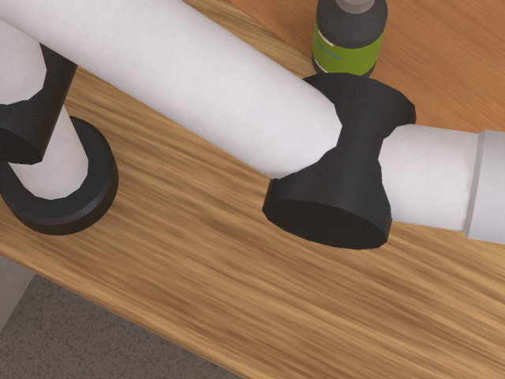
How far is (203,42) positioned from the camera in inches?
17.89

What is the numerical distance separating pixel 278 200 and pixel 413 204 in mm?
70

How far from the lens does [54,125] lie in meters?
0.598

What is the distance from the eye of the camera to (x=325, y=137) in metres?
0.485

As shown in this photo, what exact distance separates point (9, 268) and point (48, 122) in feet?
3.371

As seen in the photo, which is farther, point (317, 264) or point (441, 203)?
point (317, 264)

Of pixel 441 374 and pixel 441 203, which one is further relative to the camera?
pixel 441 374

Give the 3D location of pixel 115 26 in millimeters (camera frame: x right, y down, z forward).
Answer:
(-62, -74, 435)

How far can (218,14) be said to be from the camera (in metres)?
0.808

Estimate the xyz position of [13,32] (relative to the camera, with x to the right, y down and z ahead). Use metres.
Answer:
(-0.125, -0.082, 0.501)

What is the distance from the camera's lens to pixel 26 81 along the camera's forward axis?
0.549 metres

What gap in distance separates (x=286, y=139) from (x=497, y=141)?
10.9cm

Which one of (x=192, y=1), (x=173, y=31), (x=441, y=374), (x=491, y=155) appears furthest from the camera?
(x=192, y=1)

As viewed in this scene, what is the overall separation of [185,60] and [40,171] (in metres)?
0.246

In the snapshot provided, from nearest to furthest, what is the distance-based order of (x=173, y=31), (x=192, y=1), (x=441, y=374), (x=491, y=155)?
(x=173, y=31) → (x=491, y=155) → (x=441, y=374) → (x=192, y=1)

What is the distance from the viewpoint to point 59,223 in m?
0.713

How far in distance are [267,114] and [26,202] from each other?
304 mm

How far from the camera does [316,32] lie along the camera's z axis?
74.0 cm

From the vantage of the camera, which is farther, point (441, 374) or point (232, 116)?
point (441, 374)

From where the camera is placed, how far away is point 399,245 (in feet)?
2.423

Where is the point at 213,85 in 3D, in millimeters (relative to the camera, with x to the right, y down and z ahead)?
(-19, -50, 458)

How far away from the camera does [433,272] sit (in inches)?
28.77

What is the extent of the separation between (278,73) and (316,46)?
0.923ft
